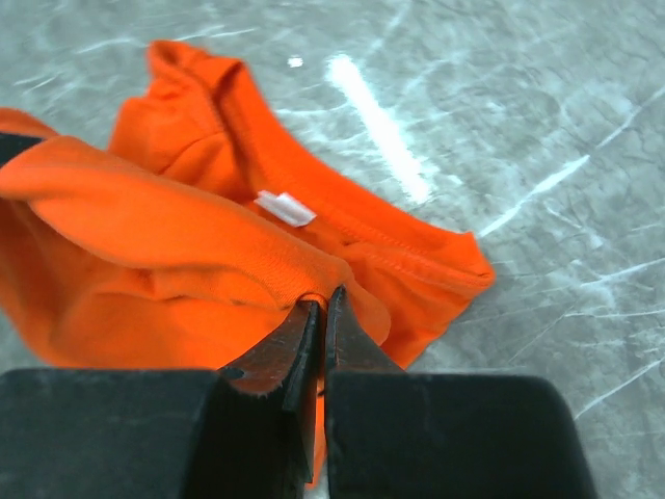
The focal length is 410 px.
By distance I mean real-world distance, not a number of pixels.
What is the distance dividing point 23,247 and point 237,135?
12.7 cm

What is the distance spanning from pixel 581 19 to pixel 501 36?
1.58 inches

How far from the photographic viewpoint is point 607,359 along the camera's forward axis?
8.52 inches

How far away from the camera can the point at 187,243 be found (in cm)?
15.0

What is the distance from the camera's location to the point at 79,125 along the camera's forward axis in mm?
280

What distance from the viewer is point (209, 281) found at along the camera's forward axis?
0.557 ft

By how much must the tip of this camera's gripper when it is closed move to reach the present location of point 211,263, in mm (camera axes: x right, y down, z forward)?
(-42, -12, 1)

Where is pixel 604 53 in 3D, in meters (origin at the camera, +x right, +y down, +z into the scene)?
(0.138, -0.101, 0.211)

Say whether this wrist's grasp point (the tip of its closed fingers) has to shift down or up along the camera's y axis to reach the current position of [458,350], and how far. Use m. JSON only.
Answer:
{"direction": "down", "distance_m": 0.041}

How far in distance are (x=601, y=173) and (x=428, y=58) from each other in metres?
0.112

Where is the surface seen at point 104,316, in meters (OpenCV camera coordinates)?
(-0.122, 0.036, 0.209)

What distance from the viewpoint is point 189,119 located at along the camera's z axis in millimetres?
238

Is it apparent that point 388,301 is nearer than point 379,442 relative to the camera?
No

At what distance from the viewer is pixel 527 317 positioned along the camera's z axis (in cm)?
22.4

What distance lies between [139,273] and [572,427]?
0.672 ft

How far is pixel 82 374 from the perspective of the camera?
0.034 metres

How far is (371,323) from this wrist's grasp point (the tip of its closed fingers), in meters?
0.036

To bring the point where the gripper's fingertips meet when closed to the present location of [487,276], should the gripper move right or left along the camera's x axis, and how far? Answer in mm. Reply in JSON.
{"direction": "right", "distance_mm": 83}

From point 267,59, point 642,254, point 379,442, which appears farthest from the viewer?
point 267,59

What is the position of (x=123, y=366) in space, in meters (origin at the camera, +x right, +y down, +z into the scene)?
(-0.115, 0.063, 0.215)

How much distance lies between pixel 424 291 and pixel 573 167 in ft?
0.339

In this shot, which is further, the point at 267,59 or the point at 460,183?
the point at 267,59

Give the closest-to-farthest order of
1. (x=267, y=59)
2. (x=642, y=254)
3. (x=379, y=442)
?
1. (x=379, y=442)
2. (x=642, y=254)
3. (x=267, y=59)

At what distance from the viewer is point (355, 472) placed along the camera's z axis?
29 millimetres

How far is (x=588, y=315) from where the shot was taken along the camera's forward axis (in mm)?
218

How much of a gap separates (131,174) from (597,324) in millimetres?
239
